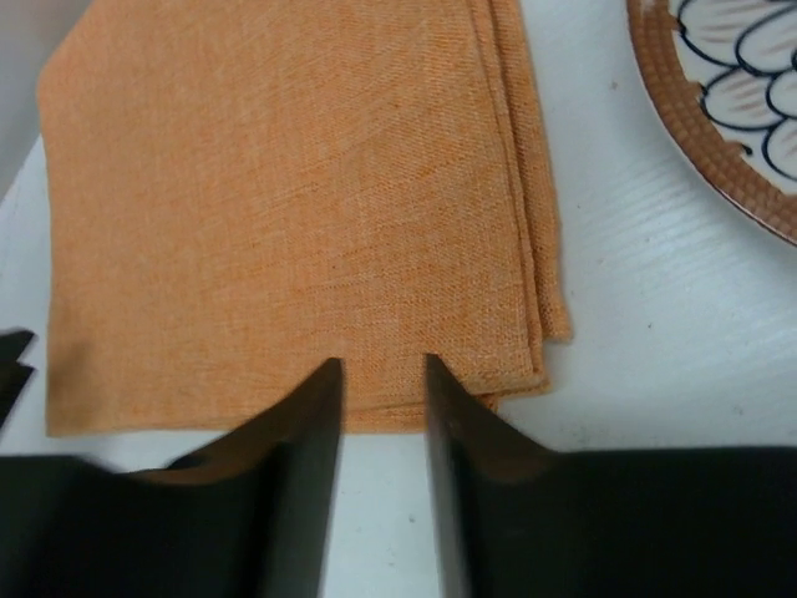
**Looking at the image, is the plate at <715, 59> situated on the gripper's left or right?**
Right!

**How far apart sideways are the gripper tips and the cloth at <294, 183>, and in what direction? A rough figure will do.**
5 centimetres left to line up with the cloth at <294, 183>.

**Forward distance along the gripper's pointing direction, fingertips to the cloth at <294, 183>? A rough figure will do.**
Still 14 centimetres.

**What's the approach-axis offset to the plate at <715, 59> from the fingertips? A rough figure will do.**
Around 6 centimetres forward.

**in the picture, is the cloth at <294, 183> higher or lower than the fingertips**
The cloth at <294, 183> is higher in the picture.

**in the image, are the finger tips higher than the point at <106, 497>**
Yes.

